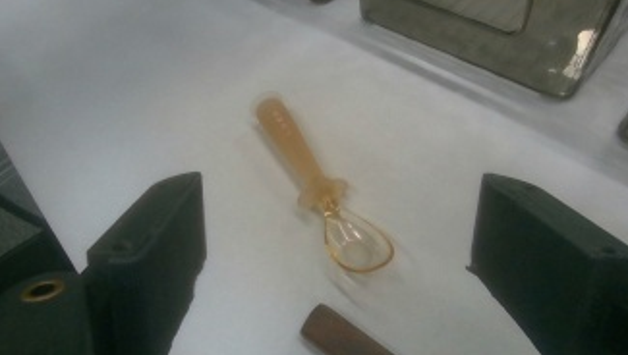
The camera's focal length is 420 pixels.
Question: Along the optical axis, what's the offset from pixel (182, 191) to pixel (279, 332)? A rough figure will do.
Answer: Relative to pixel (182, 191), pixel (279, 332) is further back by 10 cm.

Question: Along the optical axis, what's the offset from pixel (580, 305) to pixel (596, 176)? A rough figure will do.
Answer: Relative to pixel (580, 305), pixel (596, 176) is further back by 14 cm.

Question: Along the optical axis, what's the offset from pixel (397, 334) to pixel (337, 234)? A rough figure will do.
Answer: Relative to pixel (397, 334), pixel (337, 234) is further back by 3 cm.

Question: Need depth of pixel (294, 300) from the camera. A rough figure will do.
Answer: From the viewpoint of this photo, pixel (294, 300) is 19 cm away.

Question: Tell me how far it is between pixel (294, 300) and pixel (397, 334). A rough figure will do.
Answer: Pixel (294, 300) and pixel (397, 334) sit about 5 cm from each other.

